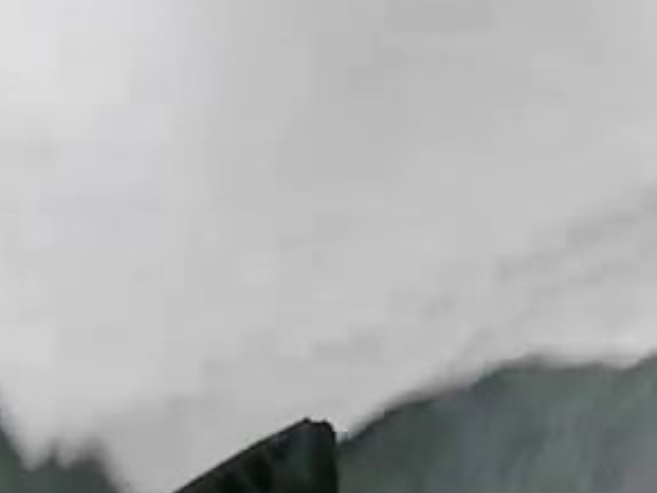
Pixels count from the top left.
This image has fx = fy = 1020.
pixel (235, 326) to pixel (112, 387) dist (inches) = 1
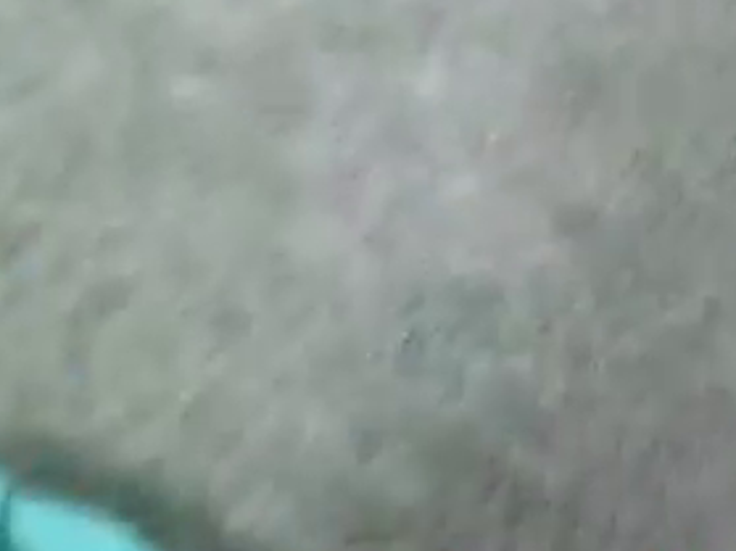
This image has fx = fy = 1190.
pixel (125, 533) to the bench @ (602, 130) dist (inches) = 5
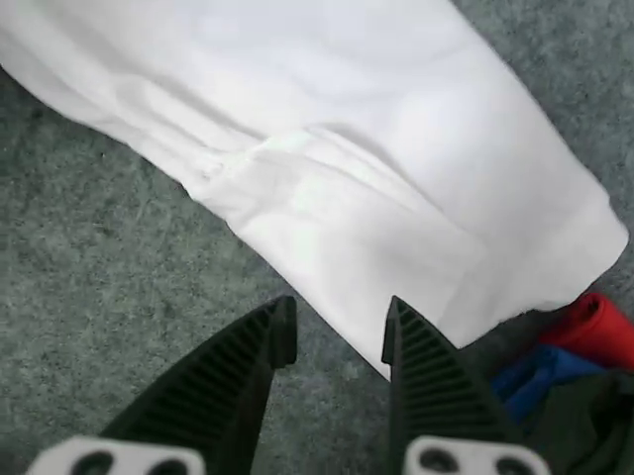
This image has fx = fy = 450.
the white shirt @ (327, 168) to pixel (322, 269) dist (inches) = 2
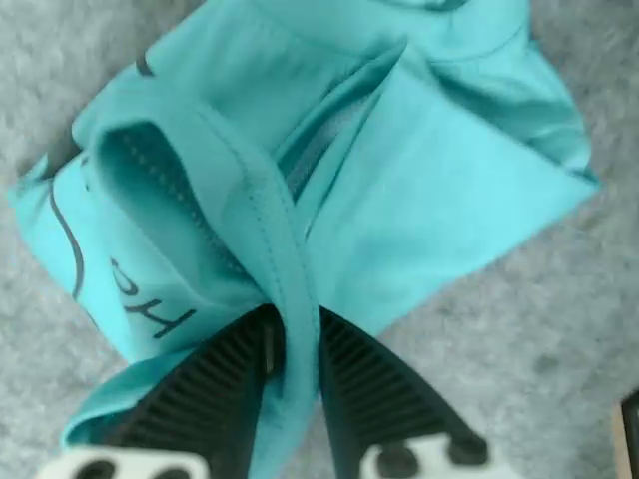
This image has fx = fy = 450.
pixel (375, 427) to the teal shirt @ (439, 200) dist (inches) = 3
